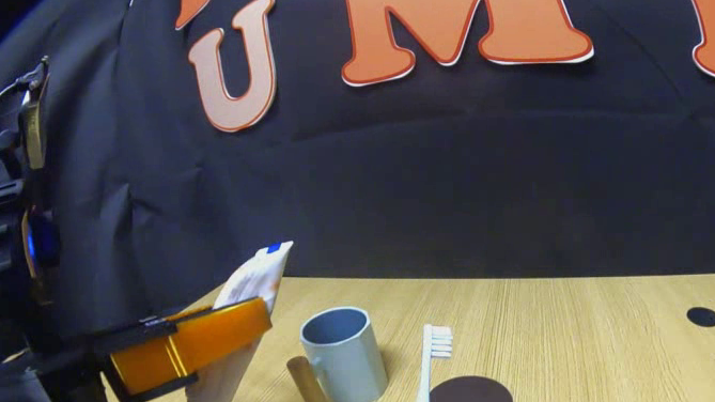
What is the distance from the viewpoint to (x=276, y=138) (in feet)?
2.069

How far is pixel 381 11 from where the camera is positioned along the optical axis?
44.3 cm

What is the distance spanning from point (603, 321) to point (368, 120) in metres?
0.477

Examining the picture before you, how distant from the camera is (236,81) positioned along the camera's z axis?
0.633 meters

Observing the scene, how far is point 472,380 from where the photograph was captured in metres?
0.301

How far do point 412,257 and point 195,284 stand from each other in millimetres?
581

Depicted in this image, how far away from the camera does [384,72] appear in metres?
0.483

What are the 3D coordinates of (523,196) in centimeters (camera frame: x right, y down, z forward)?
(23.8, -1.6, 45.9)

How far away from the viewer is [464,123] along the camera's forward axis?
1.505 feet

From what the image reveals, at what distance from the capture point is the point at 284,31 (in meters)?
0.537

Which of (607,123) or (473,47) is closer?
(607,123)

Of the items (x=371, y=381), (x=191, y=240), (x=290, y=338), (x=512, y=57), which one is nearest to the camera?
(x=371, y=381)

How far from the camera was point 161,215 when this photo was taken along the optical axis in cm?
81.4

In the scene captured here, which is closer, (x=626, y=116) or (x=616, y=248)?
(x=626, y=116)

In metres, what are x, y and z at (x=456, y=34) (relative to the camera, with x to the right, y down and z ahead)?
(0.118, -0.268, 0.408)

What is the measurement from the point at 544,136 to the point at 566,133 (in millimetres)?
32

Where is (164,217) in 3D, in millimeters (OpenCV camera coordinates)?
(-522, 20, 814)

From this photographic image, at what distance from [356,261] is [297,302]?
14.5cm

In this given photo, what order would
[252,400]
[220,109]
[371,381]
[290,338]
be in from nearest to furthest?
1. [371,381]
2. [252,400]
3. [290,338]
4. [220,109]

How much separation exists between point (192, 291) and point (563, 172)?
0.872m

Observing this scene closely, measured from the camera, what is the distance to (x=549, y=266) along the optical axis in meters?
0.479

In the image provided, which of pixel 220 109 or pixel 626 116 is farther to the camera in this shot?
pixel 220 109

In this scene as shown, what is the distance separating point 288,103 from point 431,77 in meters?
0.262
